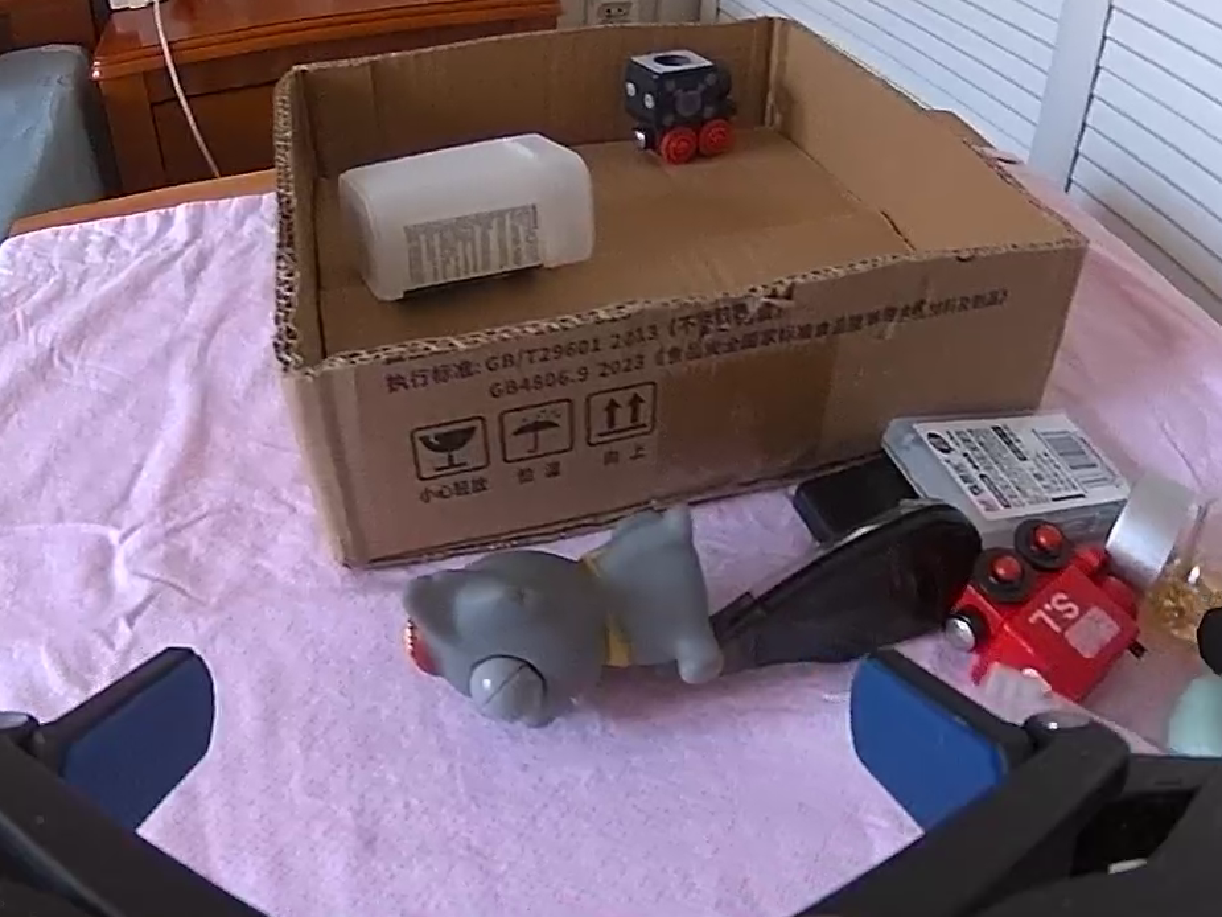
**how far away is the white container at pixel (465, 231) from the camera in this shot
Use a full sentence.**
The z-distance from the camera to the white container at pixel (465, 231) is 341 mm.

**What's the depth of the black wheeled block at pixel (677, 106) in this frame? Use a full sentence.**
Measured from the camera, the black wheeled block at pixel (677, 106) is 435 mm away.

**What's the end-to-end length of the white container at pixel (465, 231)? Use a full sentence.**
The longest visible dimension of the white container at pixel (465, 231) is 87 mm.

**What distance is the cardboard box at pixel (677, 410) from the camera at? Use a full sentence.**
Relative to the camera, the cardboard box at pixel (677, 410) sits at a depth of 275 mm.

